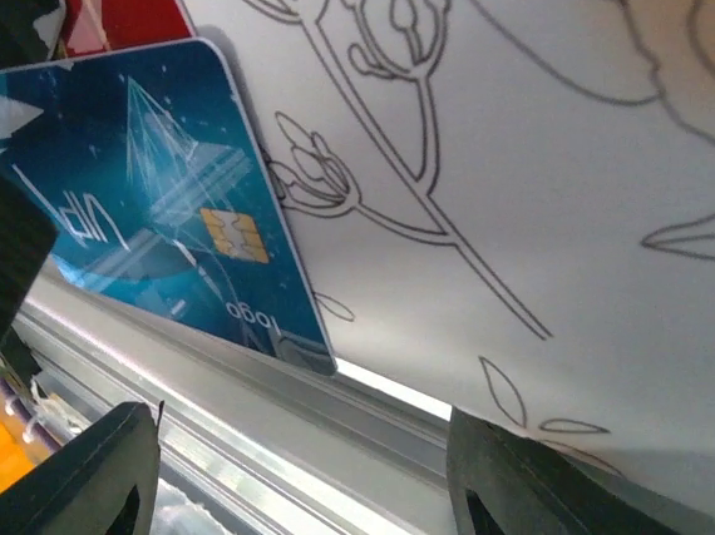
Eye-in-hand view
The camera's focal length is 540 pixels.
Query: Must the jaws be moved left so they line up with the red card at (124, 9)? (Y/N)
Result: Y
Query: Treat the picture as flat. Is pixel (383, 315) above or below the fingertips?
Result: above
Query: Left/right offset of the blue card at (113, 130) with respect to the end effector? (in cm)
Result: 3.0 cm left
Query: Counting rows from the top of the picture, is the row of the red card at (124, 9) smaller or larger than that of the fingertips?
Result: smaller
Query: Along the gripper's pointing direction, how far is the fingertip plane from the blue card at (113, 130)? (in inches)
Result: 0.3 in
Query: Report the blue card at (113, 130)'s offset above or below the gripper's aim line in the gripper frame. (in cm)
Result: 5.1 cm up
